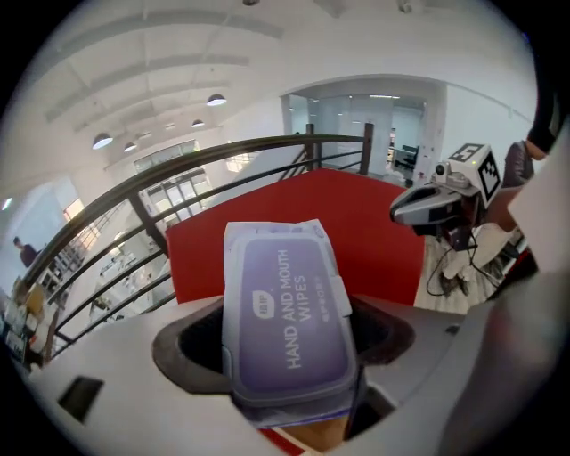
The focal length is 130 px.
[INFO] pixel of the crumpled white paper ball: Not in this picture.
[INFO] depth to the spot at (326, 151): 431cm.
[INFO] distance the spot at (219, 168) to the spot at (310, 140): 717cm.
